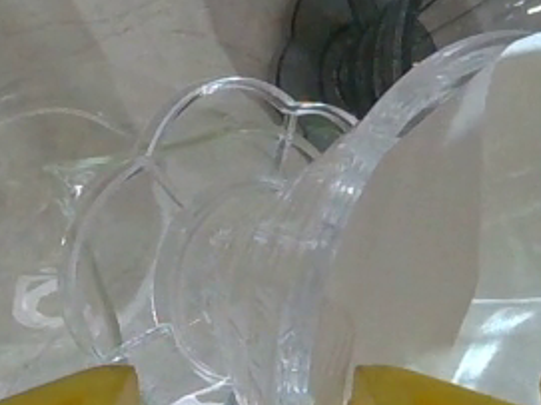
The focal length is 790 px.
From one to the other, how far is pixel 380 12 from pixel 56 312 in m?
0.17

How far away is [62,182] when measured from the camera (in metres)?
0.28

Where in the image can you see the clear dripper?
(192, 308)

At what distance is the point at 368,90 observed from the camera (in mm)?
303

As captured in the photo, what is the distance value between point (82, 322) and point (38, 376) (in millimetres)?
23

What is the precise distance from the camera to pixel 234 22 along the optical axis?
12.46 inches

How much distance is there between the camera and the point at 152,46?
293 mm

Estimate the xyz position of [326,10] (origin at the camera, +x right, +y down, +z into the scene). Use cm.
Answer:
(2.4, -8.2, 33.1)

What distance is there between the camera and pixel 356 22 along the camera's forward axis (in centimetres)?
31.6

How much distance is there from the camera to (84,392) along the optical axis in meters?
0.08

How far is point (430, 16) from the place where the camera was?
333 mm

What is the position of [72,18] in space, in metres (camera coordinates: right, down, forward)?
(-0.071, -0.065, 0.272)

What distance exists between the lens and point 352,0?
30.7 centimetres

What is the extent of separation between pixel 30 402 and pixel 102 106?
21.2cm
